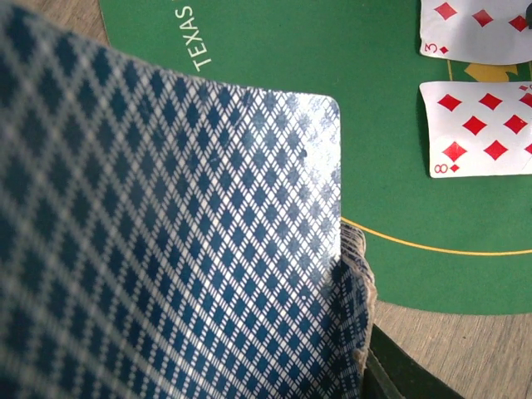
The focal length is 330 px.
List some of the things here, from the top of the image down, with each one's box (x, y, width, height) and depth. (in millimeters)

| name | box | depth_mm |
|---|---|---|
| green poker mat | [101, 0, 431, 314] | 195 |
| white red playing card | [420, 0, 112, 65] | 207 |
| white red playing card | [420, 81, 112, 97] | 195 |

